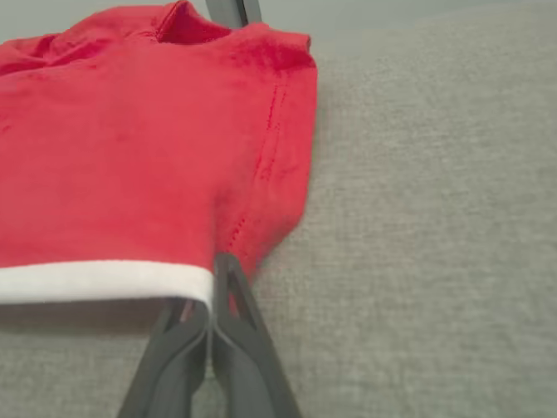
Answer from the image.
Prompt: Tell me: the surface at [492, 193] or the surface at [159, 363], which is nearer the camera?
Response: The surface at [159, 363]

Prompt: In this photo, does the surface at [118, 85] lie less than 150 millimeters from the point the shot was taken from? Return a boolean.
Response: False

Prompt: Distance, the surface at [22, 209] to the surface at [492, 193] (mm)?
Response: Approx. 157 millimeters

